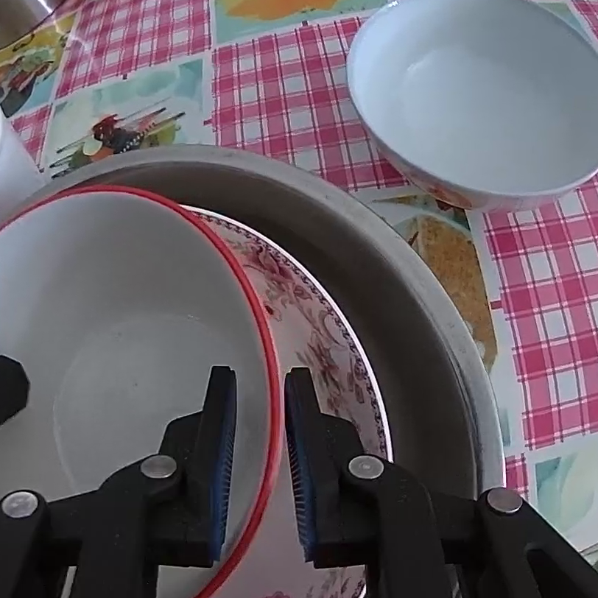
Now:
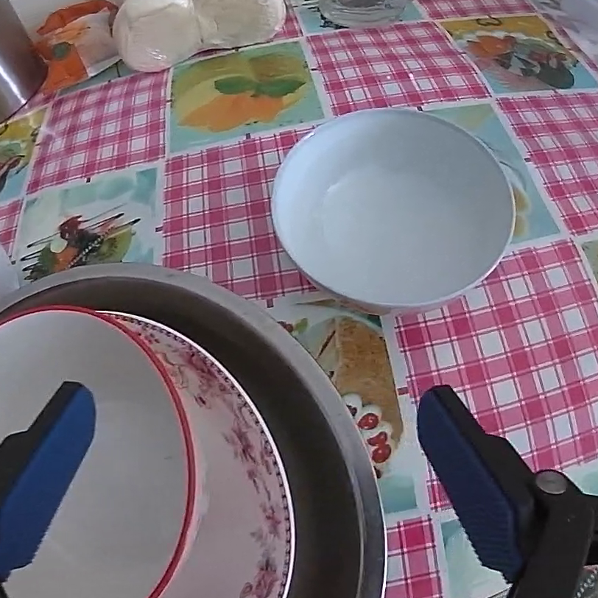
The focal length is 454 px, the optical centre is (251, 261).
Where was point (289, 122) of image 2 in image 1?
[350, 10]
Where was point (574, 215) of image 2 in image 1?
out of view
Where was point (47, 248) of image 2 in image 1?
[79, 151]
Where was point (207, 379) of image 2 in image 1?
[278, 282]
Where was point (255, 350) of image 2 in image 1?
[342, 243]
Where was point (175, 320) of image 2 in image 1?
[238, 211]
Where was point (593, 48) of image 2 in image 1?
out of view
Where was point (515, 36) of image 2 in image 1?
out of view
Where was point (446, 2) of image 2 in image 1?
out of view
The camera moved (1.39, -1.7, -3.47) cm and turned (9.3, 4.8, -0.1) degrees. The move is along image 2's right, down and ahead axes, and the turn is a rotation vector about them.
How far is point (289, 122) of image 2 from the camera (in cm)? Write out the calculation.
In image 1: (350, 10)
Lens distortion: too large to triangulate
Depth by eye ≈ 31.2 cm
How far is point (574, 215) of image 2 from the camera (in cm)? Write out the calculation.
In image 1: out of view, so can't triangulate
Depth by eye ≈ 23.1 cm
